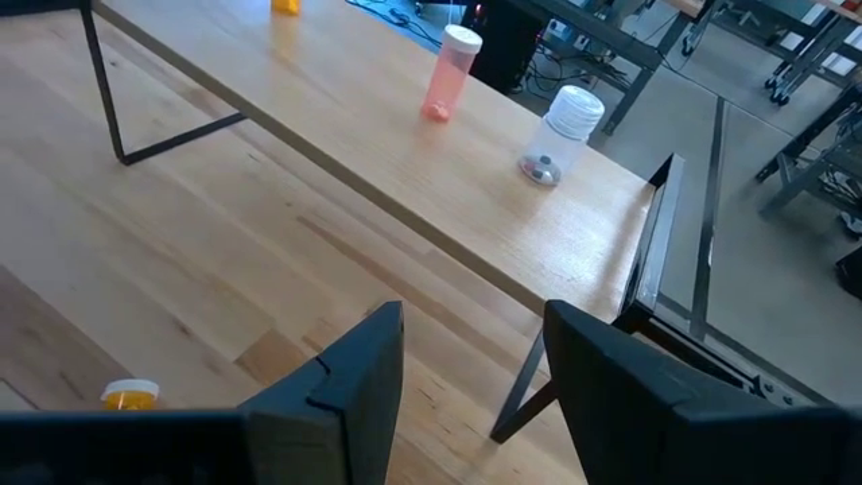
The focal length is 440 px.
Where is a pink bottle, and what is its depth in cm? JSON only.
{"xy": [462, 41], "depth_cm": 28.1}
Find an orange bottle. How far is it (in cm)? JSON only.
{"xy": [129, 395], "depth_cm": 25.1}
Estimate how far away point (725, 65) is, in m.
4.29
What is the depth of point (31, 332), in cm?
27.6
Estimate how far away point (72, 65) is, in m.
0.46
